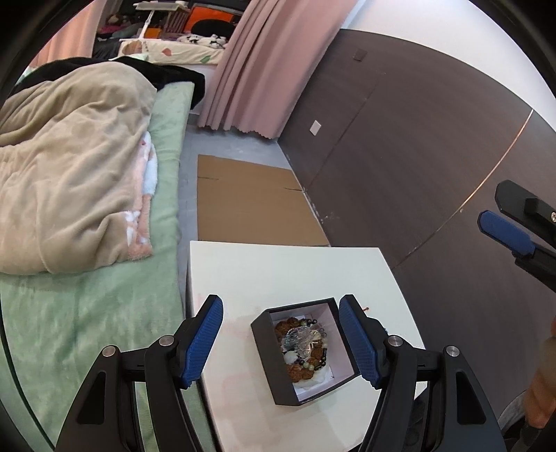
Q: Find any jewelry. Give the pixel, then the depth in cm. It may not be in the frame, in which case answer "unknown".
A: (305, 342), 26 cm
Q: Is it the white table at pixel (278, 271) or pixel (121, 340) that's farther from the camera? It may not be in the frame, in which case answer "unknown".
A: the white table at pixel (278, 271)
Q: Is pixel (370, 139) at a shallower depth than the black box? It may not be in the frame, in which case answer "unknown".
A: no
